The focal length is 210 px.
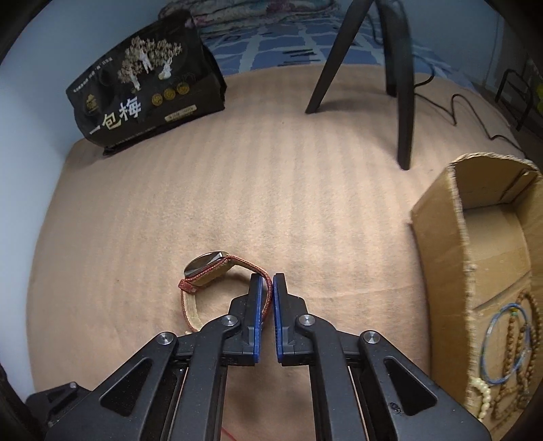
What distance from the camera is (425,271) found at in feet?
0.350

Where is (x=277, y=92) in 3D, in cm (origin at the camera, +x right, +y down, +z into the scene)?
(1.3, -17.3, 23.2)

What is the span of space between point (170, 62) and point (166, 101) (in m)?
0.053

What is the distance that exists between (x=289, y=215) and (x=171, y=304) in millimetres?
114

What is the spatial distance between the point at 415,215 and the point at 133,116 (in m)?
0.336

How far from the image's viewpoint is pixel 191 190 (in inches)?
7.31

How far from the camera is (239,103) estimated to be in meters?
0.236

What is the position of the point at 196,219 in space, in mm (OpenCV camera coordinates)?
(-60, -5, 169)

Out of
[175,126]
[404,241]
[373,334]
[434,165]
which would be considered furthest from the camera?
[175,126]

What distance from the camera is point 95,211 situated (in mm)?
214

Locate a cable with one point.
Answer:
(452,110)

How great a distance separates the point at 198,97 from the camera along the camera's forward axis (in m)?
0.214

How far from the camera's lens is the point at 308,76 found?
0.775 ft

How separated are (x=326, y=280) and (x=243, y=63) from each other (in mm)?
428

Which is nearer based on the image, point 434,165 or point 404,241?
point 404,241

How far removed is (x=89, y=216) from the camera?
215 mm

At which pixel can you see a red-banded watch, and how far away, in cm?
(210, 271), 12.5 cm

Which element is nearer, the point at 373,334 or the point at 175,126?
the point at 373,334

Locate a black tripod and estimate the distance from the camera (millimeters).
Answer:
(404, 102), 121 millimeters

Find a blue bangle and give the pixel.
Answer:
(492, 343)

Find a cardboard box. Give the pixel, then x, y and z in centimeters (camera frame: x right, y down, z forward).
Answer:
(438,217), at (9.2, -0.4, 8.5)

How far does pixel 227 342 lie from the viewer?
6.8cm
